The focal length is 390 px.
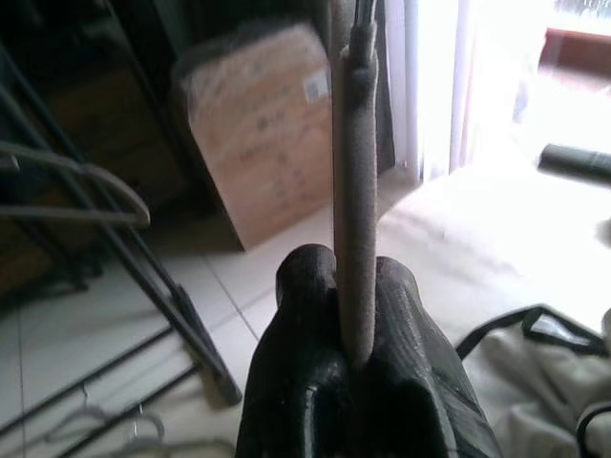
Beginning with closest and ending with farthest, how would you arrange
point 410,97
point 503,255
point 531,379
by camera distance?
point 531,379 → point 503,255 → point 410,97

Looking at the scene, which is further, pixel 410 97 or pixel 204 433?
pixel 410 97

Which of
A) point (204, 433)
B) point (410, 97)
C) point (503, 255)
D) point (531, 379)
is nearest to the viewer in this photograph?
point (531, 379)

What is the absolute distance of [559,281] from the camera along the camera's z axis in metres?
0.385

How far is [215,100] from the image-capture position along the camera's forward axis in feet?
2.725

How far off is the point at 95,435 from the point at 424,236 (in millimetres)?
782

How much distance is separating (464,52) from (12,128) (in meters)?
0.774

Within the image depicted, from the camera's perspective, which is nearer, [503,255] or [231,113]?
[503,255]

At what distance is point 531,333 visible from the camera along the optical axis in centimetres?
33.8

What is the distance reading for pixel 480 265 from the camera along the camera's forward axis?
1.379 ft

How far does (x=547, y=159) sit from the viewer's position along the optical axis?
1.693 ft

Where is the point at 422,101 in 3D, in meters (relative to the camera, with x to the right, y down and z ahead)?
(0.285, -0.318, 0.964)

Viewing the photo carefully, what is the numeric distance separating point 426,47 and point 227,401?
2.868ft

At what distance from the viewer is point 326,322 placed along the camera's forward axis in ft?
0.216

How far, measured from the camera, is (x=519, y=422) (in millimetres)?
304

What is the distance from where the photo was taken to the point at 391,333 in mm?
63

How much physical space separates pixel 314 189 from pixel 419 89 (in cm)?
37.6

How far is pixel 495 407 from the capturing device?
1.056 feet

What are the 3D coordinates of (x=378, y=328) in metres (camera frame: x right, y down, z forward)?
(0.012, 0.017, 0.064)

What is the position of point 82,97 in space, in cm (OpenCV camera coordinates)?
(-50.3, -29.3, 85.8)

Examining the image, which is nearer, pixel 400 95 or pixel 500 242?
pixel 500 242

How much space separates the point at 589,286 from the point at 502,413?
160 mm

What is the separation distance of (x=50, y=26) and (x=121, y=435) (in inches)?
35.56
